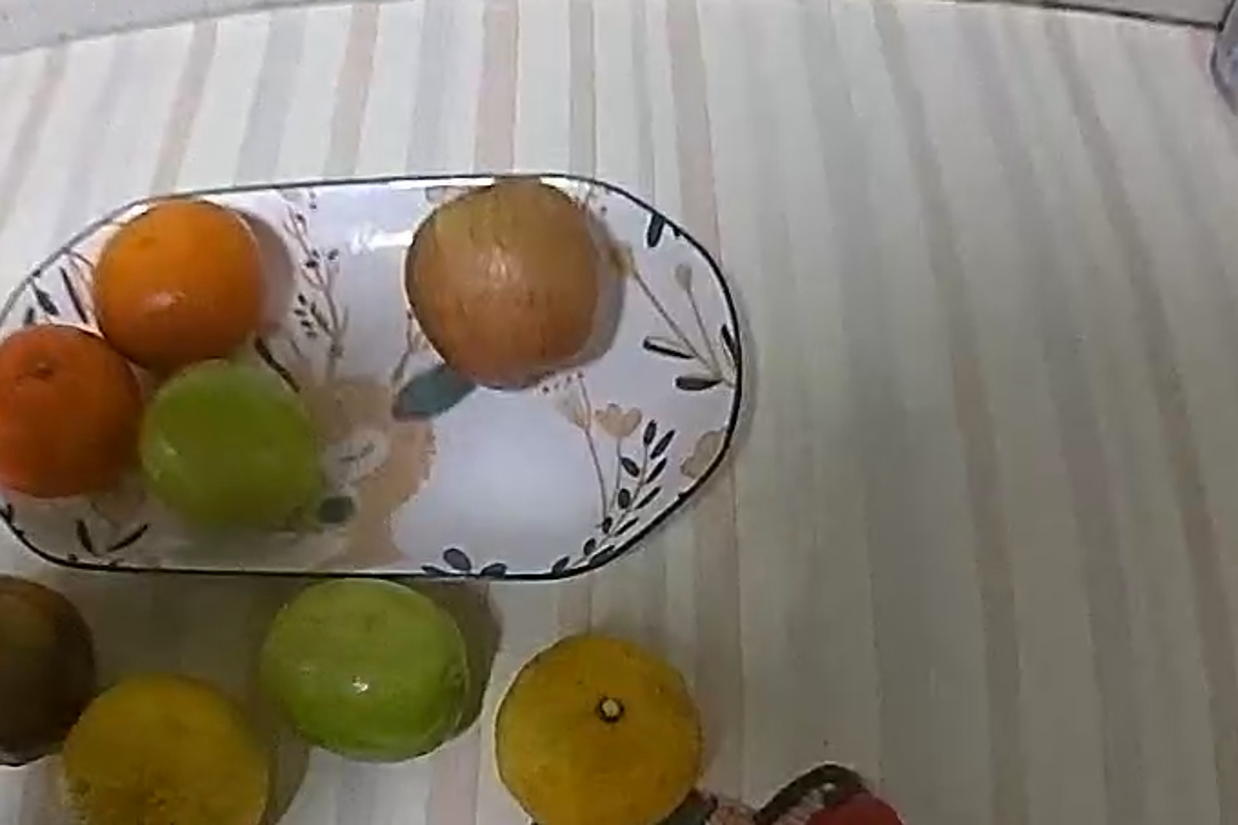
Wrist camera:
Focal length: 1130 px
Question: Horizontal direction for moving the large yellow citrus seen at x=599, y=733 to the green fruit seen at x=366, y=667? (left/right)
Answer: Left.

Question: Does the green fruit seen at x=366, y=667 have a width above 3 centimetres? (yes/no)
Answer: Yes.

